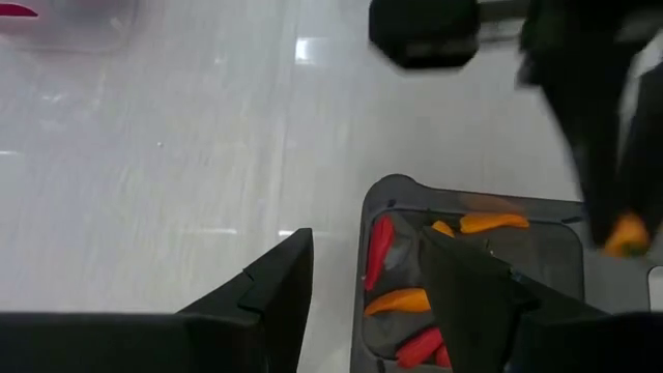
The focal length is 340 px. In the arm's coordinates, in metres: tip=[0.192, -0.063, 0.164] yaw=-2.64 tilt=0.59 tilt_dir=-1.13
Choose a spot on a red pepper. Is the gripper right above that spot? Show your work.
Red pepper: pixel (383, 228)
Going straight down, the gripper lands at: (340, 263)
Offset right in the picture ≈ 0.034 m
Offset up in the picture ≈ 0.027 m
Picture right, in the arm's axes = (cos(yaw), sin(yaw)) = (cos(-2.64), sin(-2.64)) = (-0.877, -0.481)
Picture up, in the arm's axes = (-sin(yaw), cos(yaw)) = (0.481, -0.877)
Move = offset right × picture right + offset up × picture up = 0.034 × (-0.877, -0.481) + 0.027 × (0.481, -0.877) = (-0.017, -0.040) m
New position = tip + move = (0.192, -0.063) + (-0.017, -0.040) = (0.175, -0.103) m
Length of the move = √((-0.017)² + (-0.040)²) = 0.043 m
Lined up (within 0.02 m)? 0.043 ≥ 0.02, so no
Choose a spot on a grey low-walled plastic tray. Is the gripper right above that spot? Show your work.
Grey low-walled plastic tray: pixel (542, 248)
Going straight down, the gripper lands at: (340, 263)
Offset right in the picture ≈ 0.164 m
Offset up in the picture ≈ 0.010 m
Picture right, in the arm's axes = (cos(yaw), sin(yaw)) = (cos(-2.64), sin(-2.64)) = (-0.877, -0.481)
Picture up, in the arm's axes = (-sin(yaw), cos(yaw)) = (0.481, -0.877)
Move = offset right × picture right + offset up × picture up = 0.164 × (-0.877, -0.481) + 0.010 × (0.481, -0.877) = (-0.139, -0.088) m
New position = tip + move = (0.192, -0.063) + (-0.139, -0.088) = (0.053, -0.151) m
Length of the move = √((-0.139)² + (-0.088)²) = 0.165 m
Lined up (within 0.02 m)? 0.165 ≥ 0.02, so no
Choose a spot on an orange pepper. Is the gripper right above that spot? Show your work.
Orange pepper: pixel (478, 222)
Going straight down, the gripper lands at: (340, 263)
Offset right in the picture ≈ 0.108 m
Offset up in the picture ≈ 0.030 m
Picture right, in the arm's axes = (cos(yaw), sin(yaw)) = (cos(-2.64), sin(-2.64)) = (-0.877, -0.481)
Picture up, in the arm's axes = (-sin(yaw), cos(yaw)) = (0.481, -0.877)
Move = offset right × picture right + offset up × picture up = 0.108 × (-0.877, -0.481) + 0.030 × (0.481, -0.877) = (-0.080, -0.078) m
New position = tip + move = (0.192, -0.063) + (-0.080, -0.078) = (0.112, -0.141) m
Length of the move = √((-0.080)² + (-0.078)²) = 0.112 m
Lined up (within 0.02 m)? 0.112 ≥ 0.02, so no
